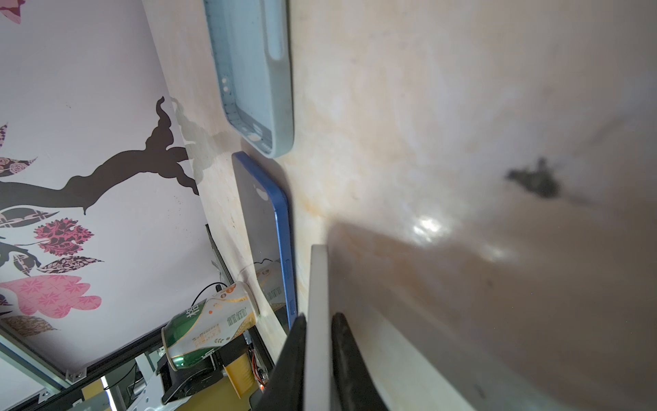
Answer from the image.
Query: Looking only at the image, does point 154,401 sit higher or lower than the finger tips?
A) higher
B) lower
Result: B
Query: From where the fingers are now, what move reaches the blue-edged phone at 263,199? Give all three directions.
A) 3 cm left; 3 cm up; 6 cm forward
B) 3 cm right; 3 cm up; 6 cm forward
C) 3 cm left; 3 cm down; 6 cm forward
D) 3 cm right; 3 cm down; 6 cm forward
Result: A
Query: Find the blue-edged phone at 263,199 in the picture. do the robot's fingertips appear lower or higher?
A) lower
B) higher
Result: A
